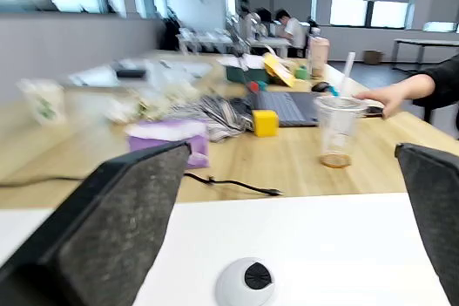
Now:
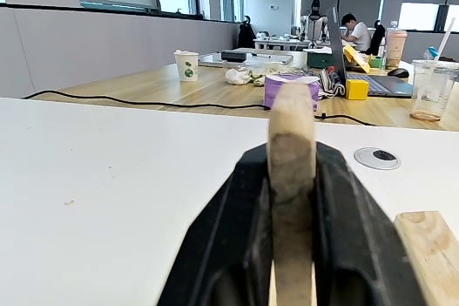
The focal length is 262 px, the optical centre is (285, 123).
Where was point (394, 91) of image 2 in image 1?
[309, 117]
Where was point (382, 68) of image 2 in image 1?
[308, 78]
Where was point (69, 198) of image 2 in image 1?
out of view
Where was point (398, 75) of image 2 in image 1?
[322, 90]
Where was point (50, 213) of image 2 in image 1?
out of view
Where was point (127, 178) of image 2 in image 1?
out of view
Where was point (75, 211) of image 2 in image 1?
out of view
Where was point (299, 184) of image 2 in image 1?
out of view
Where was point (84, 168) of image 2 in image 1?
out of view
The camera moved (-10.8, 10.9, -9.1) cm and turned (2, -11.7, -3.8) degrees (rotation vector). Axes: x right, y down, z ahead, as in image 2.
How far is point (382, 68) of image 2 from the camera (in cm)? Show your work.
Same point in image 1: (308, 78)
Lens distortion: small
Corrected for the turn = (308, 78) rotated by (-2, 11.7, 3.8) degrees = (366, 89)
Shift in y = 89 - 68 = 21 px
Pixels from centre = 89 - 123 = -34 px
Depth = (focal length · move down - pixels from centre · move ahead) / shift = (262 · 10.9 - (-34) · (-9.1)) / 21 = (2855.8 - 309.4) / 21 = 2546.4 / 21 = 121.3 cm
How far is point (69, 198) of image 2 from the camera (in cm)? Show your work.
Same point in image 1: out of view, so can't triangulate
Depth ≈ 23.6 cm
